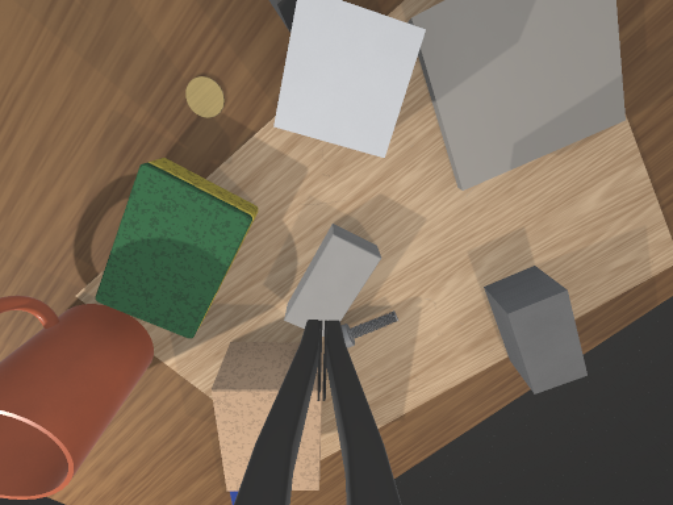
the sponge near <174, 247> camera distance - 21.5cm
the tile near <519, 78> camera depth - 19.8cm
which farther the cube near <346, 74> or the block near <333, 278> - The block
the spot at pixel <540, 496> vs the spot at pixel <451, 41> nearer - The spot at pixel <451, 41>
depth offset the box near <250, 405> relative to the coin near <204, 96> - 3.5cm
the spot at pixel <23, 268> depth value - 25.0cm
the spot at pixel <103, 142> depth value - 21.6cm
